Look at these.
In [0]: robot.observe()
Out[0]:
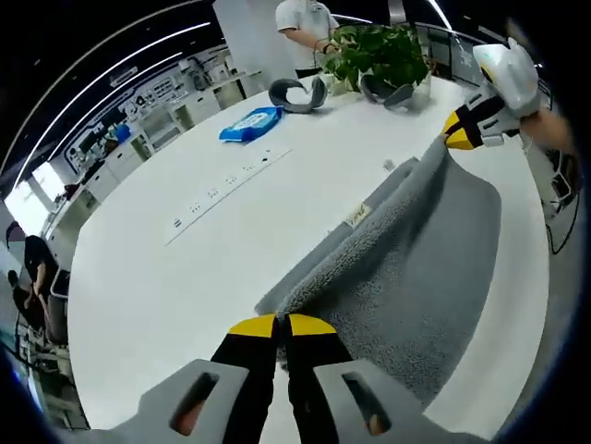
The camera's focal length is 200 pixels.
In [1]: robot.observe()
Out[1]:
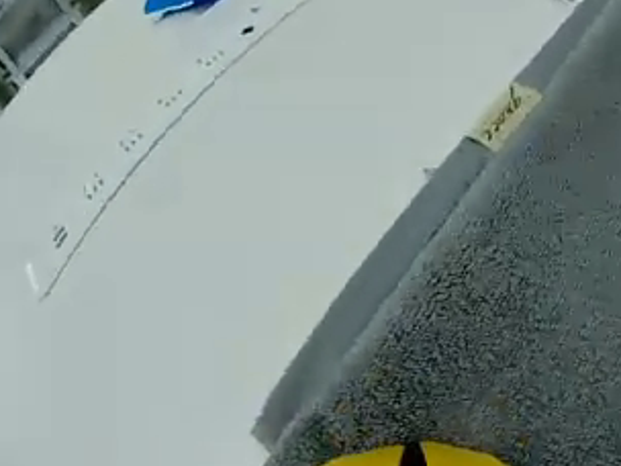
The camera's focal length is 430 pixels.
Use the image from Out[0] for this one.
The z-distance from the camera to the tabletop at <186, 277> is 0.23 meters.
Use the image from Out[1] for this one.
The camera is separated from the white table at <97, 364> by 0.20 meters.
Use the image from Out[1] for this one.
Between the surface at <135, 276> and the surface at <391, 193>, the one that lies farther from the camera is the surface at <135, 276>.
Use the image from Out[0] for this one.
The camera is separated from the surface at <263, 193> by 0.30 meters.
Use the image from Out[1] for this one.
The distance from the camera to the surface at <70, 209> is 0.29 meters.
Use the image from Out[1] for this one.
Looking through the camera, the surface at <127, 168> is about 0.28 meters away.
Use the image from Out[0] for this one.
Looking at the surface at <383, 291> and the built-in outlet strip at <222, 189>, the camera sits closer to the surface at <383, 291>.
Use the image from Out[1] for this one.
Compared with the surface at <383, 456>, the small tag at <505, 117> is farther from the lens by 0.07 meters.
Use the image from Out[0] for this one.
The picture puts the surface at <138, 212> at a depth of 0.38 meters.
